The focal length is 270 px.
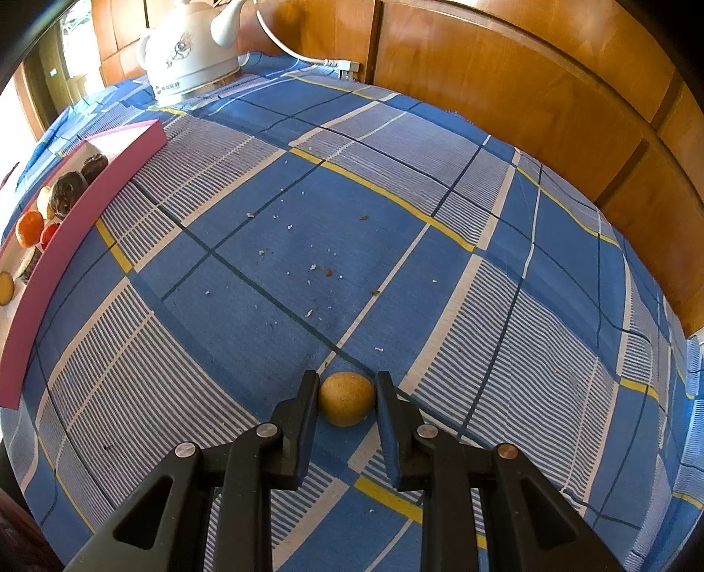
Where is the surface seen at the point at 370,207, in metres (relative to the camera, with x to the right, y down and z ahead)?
(0.016, -0.067, 0.172)

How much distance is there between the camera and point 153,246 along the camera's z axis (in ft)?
0.47

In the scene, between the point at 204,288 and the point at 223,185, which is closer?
the point at 204,288

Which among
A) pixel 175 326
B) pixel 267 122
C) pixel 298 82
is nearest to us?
pixel 175 326

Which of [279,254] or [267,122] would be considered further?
[267,122]

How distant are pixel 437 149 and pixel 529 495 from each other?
0.26m

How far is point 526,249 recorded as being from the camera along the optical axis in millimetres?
172

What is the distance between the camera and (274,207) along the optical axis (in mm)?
166

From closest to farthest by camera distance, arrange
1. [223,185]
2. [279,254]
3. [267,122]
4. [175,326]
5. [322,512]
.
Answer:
[322,512] < [175,326] < [279,254] < [223,185] < [267,122]

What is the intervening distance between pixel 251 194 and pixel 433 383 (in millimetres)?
166

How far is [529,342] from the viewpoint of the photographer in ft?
0.46

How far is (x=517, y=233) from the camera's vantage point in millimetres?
178

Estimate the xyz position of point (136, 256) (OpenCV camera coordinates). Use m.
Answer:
(-0.142, -0.035, 0.139)

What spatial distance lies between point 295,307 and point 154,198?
0.15m

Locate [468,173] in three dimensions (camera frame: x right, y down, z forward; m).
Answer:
(0.109, -0.120, 0.203)

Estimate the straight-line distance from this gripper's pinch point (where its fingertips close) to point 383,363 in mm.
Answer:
19

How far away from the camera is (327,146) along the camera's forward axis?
199mm

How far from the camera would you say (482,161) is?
21.6 cm

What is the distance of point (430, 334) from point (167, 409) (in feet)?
0.47

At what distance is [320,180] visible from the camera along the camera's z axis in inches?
7.06

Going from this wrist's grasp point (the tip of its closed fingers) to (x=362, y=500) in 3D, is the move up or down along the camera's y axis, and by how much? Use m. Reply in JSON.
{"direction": "down", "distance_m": 0.050}

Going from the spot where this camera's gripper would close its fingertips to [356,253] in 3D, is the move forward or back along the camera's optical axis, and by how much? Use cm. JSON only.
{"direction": "forward", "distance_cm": 2.6}

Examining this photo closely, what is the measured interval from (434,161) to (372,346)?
0.18 meters

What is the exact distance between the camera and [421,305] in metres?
0.14

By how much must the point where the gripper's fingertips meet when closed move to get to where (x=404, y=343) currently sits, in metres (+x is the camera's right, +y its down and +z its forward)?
(0.028, -0.018, 0.006)

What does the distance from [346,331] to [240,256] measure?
0.249ft

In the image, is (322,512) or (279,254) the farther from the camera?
(279,254)
